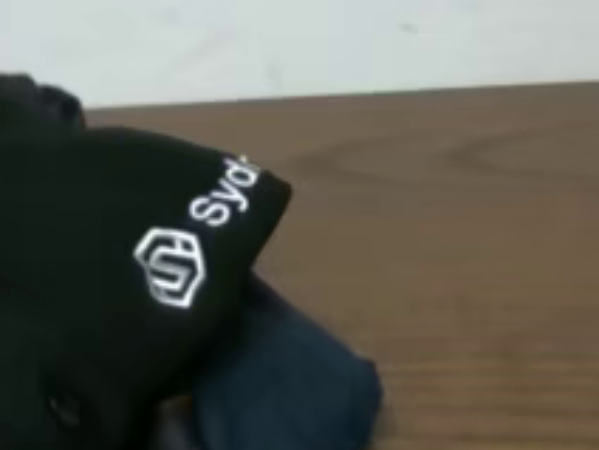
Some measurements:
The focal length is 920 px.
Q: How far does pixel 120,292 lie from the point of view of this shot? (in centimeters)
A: 25.6 centimeters
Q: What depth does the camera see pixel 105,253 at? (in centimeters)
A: 26.1 centimeters
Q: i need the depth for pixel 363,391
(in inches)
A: 12.3 inches
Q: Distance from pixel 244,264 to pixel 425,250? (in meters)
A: 0.182 meters
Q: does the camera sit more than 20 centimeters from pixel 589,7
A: Yes
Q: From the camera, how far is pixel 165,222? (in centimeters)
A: 27.6 centimeters
